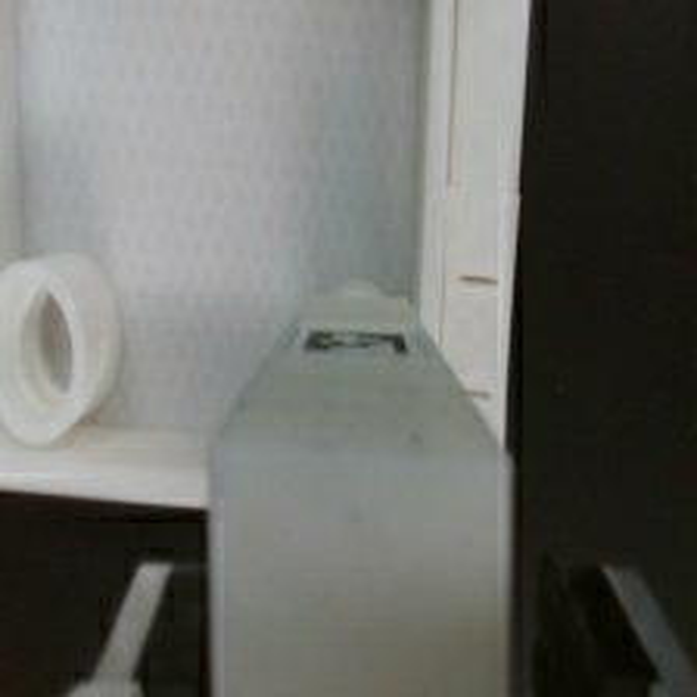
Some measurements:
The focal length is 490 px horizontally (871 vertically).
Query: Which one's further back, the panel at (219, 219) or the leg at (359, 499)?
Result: panel
